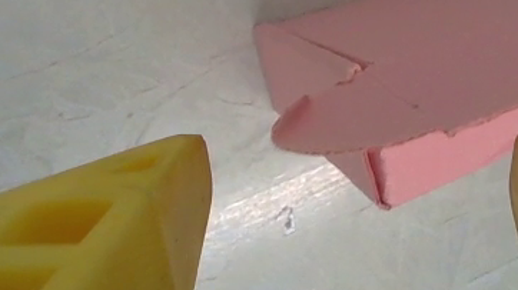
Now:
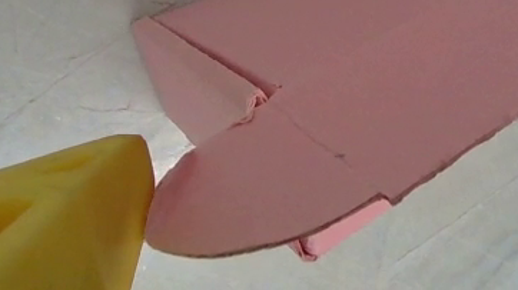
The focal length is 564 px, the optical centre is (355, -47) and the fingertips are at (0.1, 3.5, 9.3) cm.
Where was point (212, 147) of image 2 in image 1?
[320, 95]
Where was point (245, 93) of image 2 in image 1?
[346, 66]
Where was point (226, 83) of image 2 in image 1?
[332, 61]
